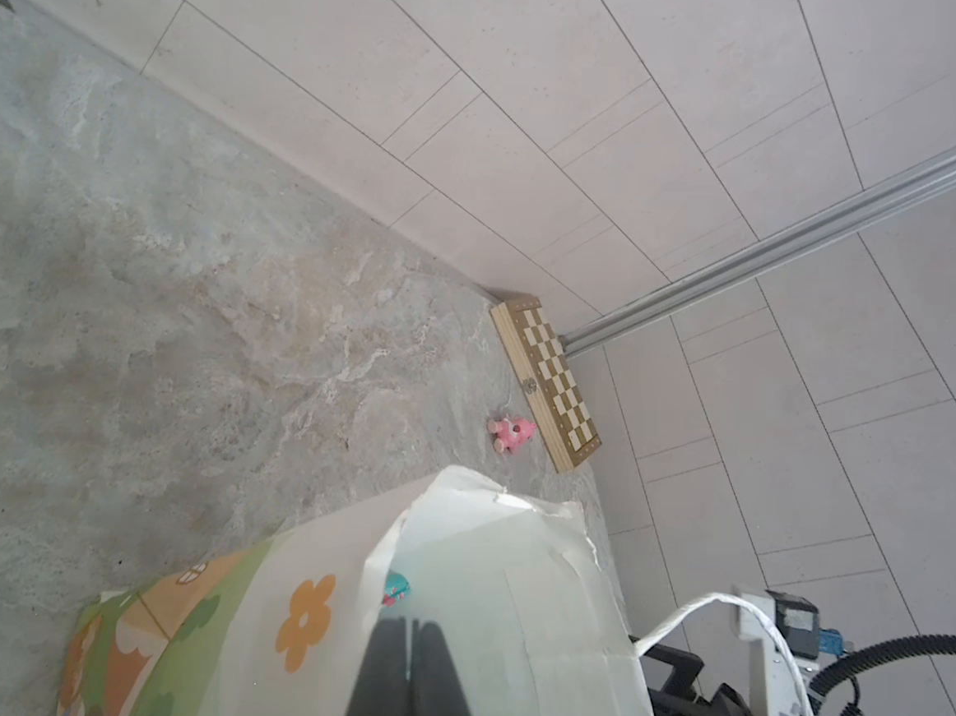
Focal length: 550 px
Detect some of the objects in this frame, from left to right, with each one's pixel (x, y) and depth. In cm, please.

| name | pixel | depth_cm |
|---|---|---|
| pink toy | [510, 434] | 69.4 |
| wooden chess board | [559, 410] | 79.9 |

